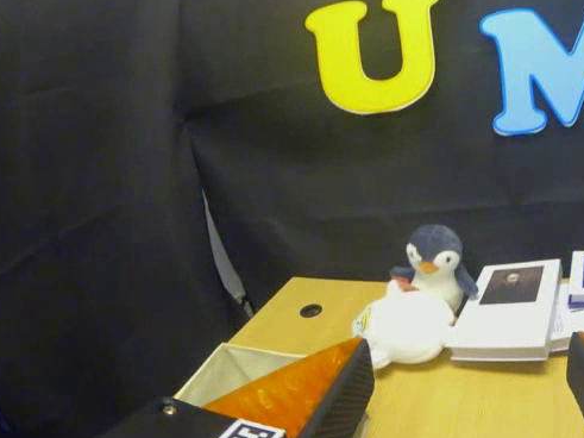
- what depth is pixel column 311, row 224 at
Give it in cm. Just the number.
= 108.6
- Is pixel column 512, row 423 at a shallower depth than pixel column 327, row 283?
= yes
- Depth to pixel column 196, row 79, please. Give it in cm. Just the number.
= 109.2
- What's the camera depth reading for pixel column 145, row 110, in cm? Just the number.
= 97.1
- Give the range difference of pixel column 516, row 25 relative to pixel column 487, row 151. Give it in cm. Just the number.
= -15.5
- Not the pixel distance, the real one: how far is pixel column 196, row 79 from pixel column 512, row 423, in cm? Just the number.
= 121.8
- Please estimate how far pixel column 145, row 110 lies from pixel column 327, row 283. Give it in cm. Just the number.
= 74.0
